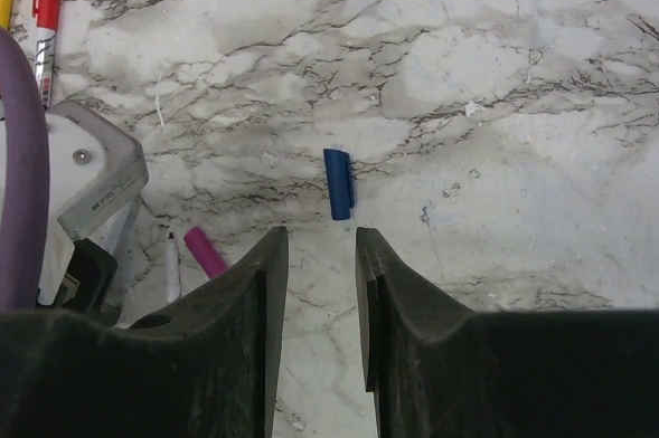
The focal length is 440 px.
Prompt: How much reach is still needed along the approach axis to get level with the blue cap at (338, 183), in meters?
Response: Approx. 0.079 meters.

